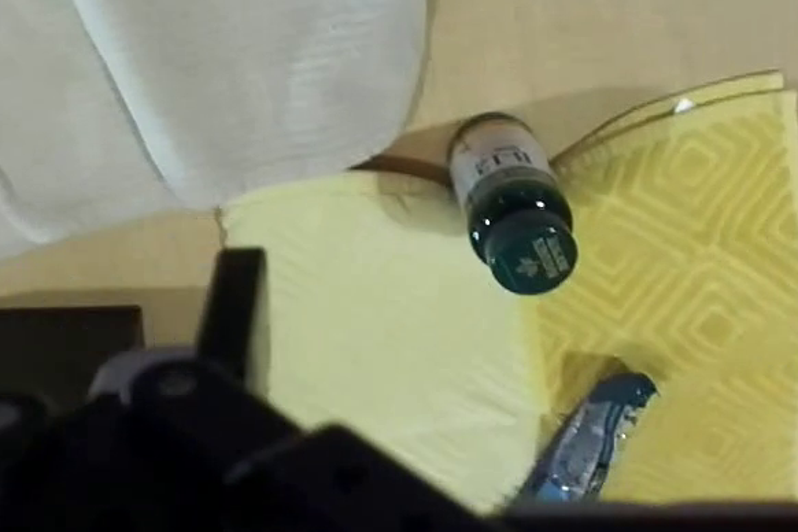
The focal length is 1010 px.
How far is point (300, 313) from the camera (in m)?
0.58
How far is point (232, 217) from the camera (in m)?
0.55
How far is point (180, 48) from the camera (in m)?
0.49
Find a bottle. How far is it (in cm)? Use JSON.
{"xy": [506, 184], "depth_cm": 47.2}
